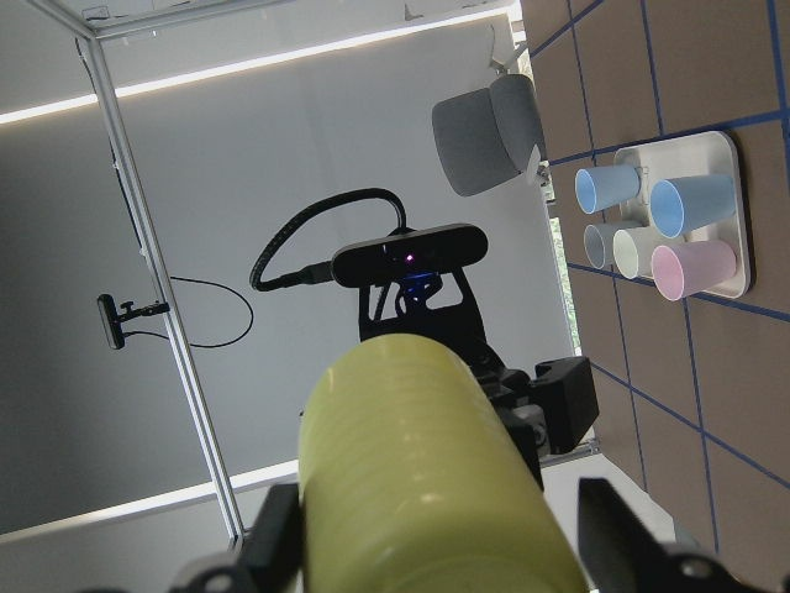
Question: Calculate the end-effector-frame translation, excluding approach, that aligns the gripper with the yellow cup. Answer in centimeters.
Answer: left 0.7, up 2.4

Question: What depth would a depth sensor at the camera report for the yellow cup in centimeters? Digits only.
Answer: 11.1

